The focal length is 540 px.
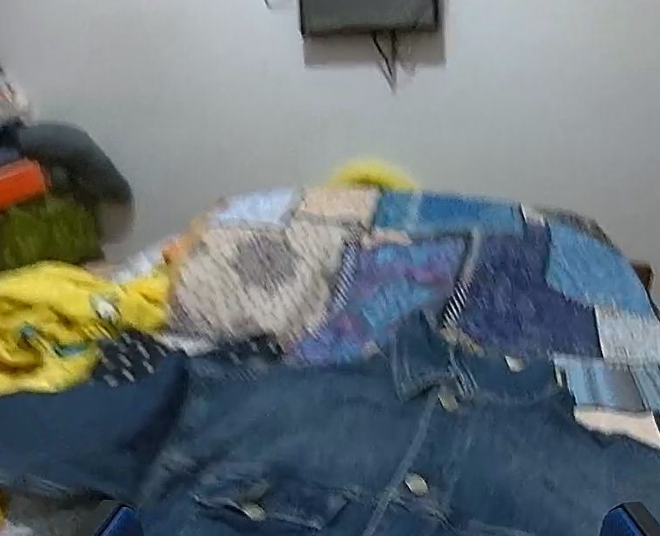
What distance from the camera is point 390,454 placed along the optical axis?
419mm

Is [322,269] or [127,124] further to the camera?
[127,124]

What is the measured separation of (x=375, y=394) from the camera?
481 millimetres

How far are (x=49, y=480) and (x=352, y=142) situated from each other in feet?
4.544

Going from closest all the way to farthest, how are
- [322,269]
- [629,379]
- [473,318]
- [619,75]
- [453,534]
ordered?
[453,534], [629,379], [473,318], [322,269], [619,75]

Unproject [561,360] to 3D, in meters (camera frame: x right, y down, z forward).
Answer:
(0.282, 0.107, 0.610)

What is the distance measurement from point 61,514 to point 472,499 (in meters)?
0.376

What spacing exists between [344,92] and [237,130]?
36.5 centimetres

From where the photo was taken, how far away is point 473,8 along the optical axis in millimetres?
1397

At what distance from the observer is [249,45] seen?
158.4 cm

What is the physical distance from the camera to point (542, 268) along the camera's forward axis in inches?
29.87

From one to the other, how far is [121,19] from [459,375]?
1.707 meters

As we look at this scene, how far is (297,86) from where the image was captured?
1604mm

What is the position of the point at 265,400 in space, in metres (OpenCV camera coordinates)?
(-0.062, 0.125, 0.502)

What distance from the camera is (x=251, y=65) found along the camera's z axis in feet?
5.276

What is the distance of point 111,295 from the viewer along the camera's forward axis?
27.75 inches

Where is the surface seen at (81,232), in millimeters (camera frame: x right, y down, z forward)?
(-876, -152, 1773)

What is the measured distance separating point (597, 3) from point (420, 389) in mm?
1391

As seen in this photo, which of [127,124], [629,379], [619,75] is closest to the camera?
[629,379]

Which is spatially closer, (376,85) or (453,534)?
(453,534)

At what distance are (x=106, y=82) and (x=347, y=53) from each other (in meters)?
0.844

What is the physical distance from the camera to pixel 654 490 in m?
0.348

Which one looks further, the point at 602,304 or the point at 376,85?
the point at 376,85
